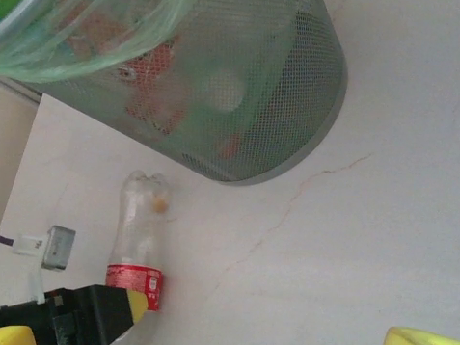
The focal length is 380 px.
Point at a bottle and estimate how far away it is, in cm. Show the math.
Location: (135, 261)
Endpoints: (106, 277), (161, 285)
Span in the image = sqrt((161 - 106)^2 + (285 - 277)^2) = 56 px
Real span: about 6.2 cm
Depth = focal length * real span / span in the image = 380 * 6.2 / 56 = 42.1 cm
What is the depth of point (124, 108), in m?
0.258
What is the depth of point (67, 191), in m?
0.642
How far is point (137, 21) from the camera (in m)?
0.191
